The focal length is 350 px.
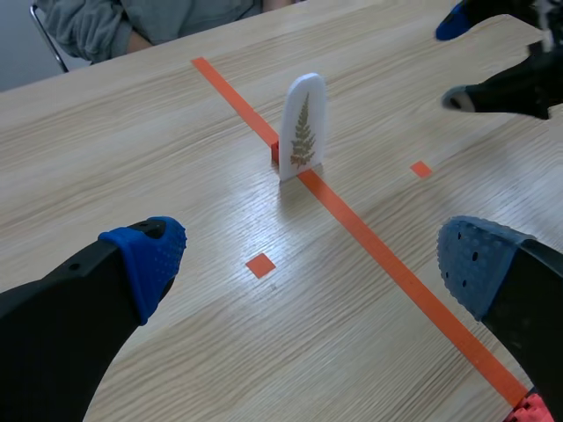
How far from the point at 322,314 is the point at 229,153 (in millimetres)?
208

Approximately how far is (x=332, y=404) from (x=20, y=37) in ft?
2.902

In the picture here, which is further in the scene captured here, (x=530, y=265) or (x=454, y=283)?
(x=454, y=283)

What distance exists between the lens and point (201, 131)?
1.350 ft

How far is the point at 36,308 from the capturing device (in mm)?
63

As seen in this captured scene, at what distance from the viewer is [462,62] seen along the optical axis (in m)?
0.511

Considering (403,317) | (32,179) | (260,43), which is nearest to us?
(403,317)

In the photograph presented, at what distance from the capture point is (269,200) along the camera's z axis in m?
0.361

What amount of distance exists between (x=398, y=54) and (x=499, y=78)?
283mm

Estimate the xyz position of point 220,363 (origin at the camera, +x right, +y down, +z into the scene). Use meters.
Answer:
(-0.051, 0.116, 0.273)

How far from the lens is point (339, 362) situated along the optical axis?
27.7 centimetres

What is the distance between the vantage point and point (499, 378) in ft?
0.901

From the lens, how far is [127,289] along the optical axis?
0.294 ft

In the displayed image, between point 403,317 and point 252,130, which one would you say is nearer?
point 403,317

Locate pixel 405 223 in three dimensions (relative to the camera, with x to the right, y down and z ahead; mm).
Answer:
(123, 6, 352)

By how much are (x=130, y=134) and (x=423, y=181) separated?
0.341m

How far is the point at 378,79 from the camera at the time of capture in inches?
18.95
